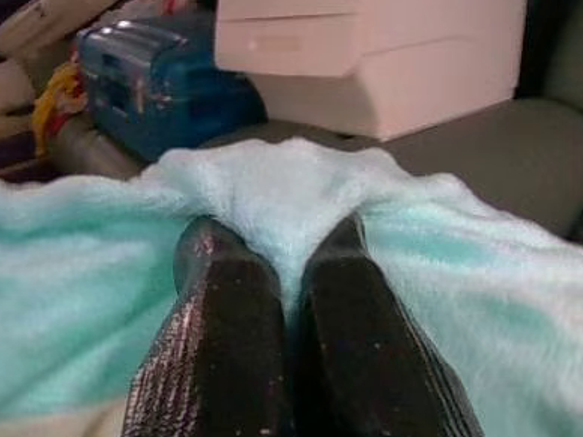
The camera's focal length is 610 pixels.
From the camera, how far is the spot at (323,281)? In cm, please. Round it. Around 7 centimetres
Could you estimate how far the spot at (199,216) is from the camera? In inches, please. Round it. Around 4 inches
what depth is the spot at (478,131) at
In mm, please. Around 964 millimetres
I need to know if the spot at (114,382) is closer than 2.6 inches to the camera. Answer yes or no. No
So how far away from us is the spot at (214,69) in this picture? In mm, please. Around 1075 millimetres
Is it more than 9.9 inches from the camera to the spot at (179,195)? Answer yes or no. No
